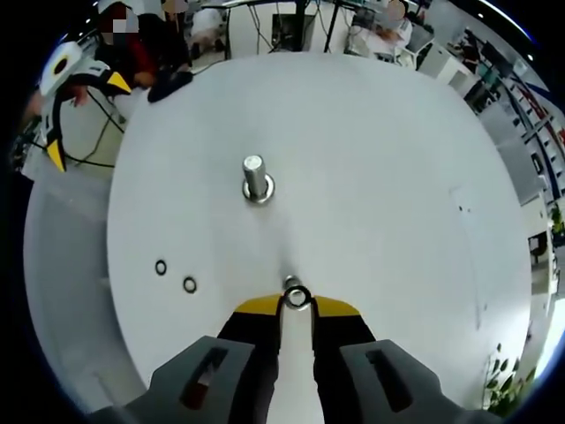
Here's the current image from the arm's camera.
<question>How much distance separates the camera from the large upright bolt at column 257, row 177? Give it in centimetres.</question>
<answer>From the viewpoint of this photo, the large upright bolt at column 257, row 177 is 15.9 centimetres away.</answer>
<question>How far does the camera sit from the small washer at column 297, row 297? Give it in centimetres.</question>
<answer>From where the picture was taken, the small washer at column 297, row 297 is about 12.2 centimetres away.</answer>
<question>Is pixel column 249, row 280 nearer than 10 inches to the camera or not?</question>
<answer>yes</answer>
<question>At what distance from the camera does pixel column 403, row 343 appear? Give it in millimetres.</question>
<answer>The depth of pixel column 403, row 343 is 168 millimetres.</answer>
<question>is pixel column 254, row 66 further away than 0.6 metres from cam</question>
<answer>no</answer>
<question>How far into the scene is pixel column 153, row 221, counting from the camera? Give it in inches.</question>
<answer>From the lens, pixel column 153, row 221 is about 7.7 inches away.</answer>
